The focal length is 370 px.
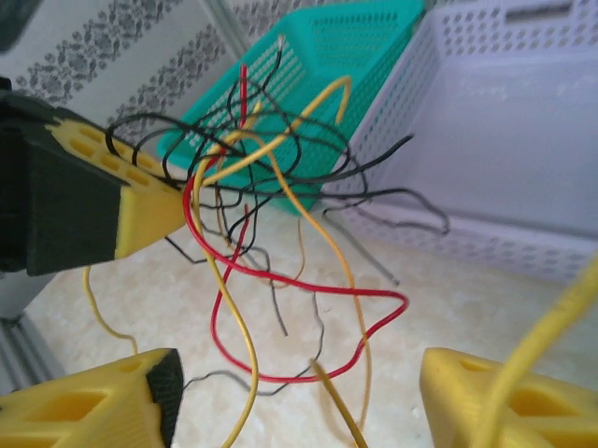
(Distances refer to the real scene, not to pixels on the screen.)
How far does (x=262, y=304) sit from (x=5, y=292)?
20.64 inches

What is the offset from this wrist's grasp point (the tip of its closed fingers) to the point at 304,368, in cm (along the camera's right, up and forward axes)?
(0.4, -10.1, 26.2)

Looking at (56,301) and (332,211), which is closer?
(332,211)

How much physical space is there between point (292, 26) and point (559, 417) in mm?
673

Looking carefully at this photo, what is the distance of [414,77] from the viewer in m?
0.477

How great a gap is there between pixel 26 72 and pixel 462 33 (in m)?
0.663

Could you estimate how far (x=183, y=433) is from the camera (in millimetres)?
365

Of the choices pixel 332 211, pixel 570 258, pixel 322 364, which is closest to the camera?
pixel 570 258

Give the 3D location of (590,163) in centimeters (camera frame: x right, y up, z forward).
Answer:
(28.3, 6.2, 35.3)

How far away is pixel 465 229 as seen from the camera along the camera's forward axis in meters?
0.281

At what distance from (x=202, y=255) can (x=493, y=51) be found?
478mm

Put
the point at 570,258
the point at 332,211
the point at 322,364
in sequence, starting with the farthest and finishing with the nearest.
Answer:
1. the point at 332,211
2. the point at 322,364
3. the point at 570,258

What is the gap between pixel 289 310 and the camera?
401mm

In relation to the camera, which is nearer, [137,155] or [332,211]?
[137,155]

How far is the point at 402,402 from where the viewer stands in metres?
0.303

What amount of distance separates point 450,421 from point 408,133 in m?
0.451

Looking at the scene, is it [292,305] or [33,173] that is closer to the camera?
[33,173]

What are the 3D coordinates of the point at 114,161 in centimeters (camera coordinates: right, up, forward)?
(-8.0, 2.9, 15.8)

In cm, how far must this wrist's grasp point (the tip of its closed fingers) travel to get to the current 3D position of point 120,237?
10.2

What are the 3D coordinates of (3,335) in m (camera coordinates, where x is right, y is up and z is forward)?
(-0.487, -0.177, 0.599)

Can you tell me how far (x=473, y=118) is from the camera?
0.450 m

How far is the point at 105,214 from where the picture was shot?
148 millimetres

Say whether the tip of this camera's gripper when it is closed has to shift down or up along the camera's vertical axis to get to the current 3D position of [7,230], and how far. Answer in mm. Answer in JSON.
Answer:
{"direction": "up", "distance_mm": 34}

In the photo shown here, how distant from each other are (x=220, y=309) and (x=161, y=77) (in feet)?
1.784

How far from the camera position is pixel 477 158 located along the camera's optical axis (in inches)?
16.26

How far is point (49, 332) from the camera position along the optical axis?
0.549m

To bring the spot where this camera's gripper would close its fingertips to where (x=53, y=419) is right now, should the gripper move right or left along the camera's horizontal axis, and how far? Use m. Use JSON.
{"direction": "left", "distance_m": 0.046}
